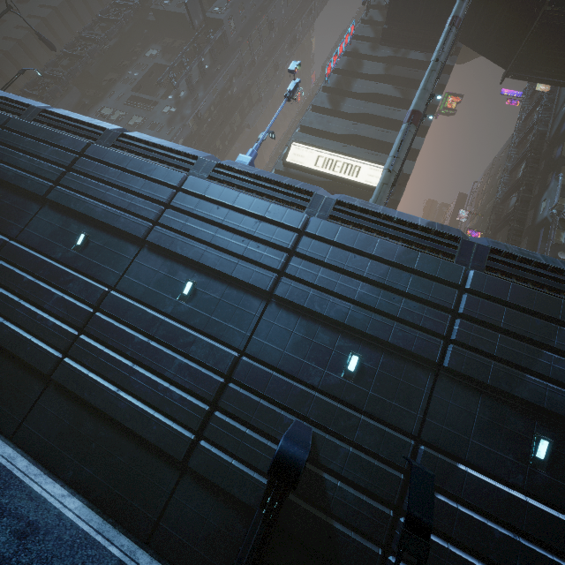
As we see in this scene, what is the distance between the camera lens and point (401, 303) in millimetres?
9609

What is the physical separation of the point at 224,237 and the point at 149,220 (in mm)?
3579

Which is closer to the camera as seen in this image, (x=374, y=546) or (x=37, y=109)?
(x=374, y=546)

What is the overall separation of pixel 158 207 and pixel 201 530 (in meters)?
11.6

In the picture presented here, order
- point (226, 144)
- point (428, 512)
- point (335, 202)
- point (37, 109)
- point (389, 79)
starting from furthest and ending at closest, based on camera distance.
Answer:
point (226, 144), point (389, 79), point (37, 109), point (335, 202), point (428, 512)

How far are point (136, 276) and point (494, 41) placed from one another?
35560 millimetres

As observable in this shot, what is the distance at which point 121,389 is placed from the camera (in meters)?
9.81

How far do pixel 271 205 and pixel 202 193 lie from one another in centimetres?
315

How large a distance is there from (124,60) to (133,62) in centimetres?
196

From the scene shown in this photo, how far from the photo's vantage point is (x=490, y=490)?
24.8 ft

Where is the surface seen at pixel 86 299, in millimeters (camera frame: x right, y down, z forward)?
(-7676, 673, 11039)

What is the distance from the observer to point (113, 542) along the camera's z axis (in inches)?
306

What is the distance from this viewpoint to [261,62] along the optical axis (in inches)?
1832

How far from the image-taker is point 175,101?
3634 centimetres

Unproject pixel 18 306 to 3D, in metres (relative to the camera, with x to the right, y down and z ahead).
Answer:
(-10.51, 0.97, 11.27)

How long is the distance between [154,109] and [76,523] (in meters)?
41.8

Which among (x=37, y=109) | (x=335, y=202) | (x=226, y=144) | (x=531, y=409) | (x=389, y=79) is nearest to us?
(x=531, y=409)

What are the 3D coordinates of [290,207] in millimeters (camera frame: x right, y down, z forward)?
(356, -3167, 11992)

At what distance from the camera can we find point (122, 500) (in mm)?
8633

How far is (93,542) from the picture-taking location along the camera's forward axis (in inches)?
295

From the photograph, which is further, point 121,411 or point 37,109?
point 37,109

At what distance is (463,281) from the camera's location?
1001 cm
